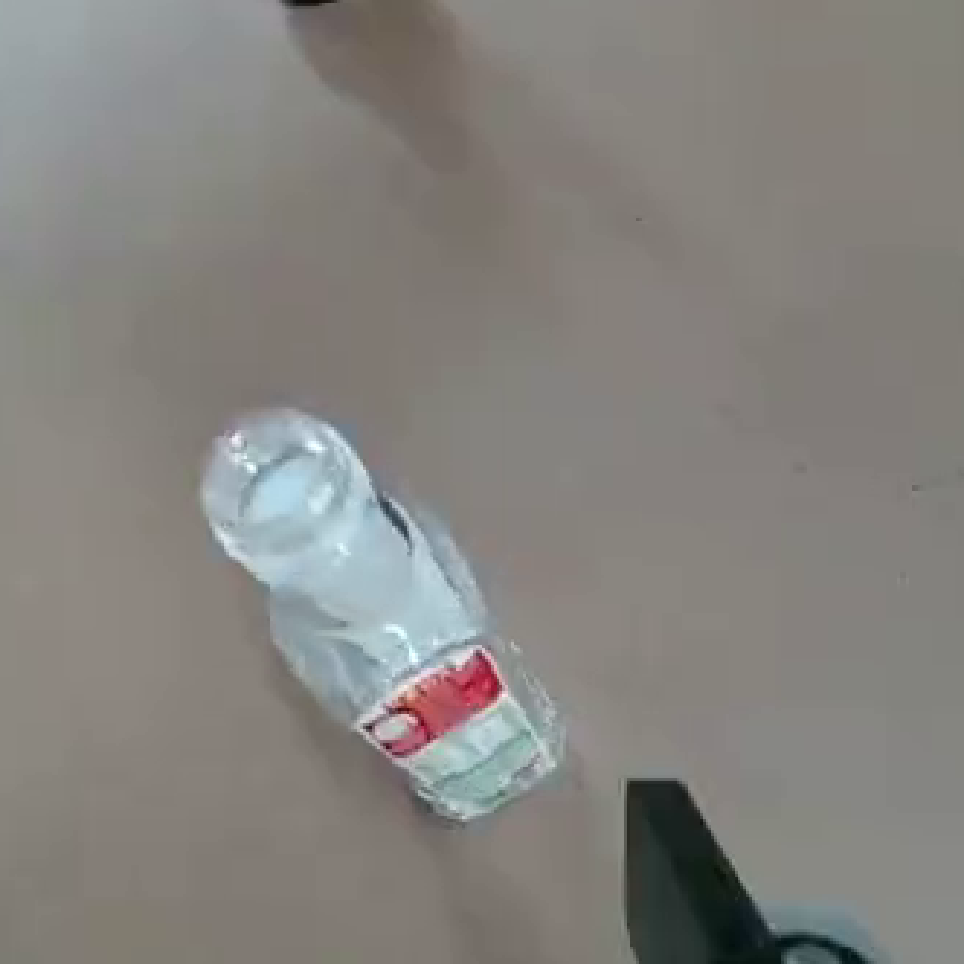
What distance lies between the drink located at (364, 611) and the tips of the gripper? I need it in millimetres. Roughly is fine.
Roughly 140 mm.
